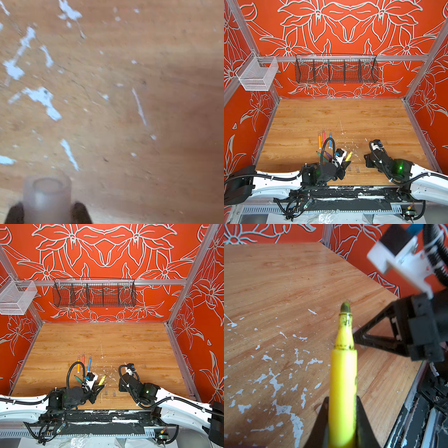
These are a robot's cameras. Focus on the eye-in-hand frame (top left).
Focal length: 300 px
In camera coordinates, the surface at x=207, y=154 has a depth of seven inches.
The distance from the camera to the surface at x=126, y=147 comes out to seven inches.
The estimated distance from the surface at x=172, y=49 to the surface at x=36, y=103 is four inches.
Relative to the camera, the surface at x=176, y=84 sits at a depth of seven inches.
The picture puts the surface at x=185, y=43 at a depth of seven inches.
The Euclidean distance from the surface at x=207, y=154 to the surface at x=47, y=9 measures five inches.
